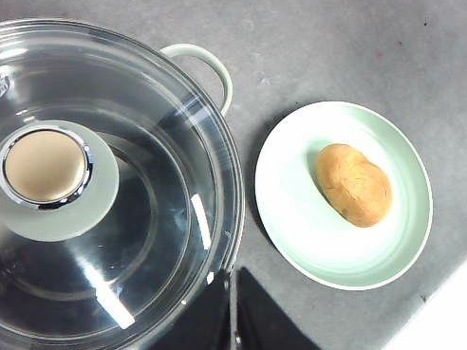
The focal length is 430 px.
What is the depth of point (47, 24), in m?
0.299
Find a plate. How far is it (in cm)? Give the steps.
Location: (342, 255)
Opposite edges: (275, 127), (412, 264)
Size in pixels = sqrt((412 - 275)^2 + (264 - 127)^2) = 194 px
Actual size ≈ 20.4 cm
Depth = focal length * actual size / size in pixels = 430 * 20.4 / 194 = 45.2 cm
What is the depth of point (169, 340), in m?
0.086
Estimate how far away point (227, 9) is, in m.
0.507
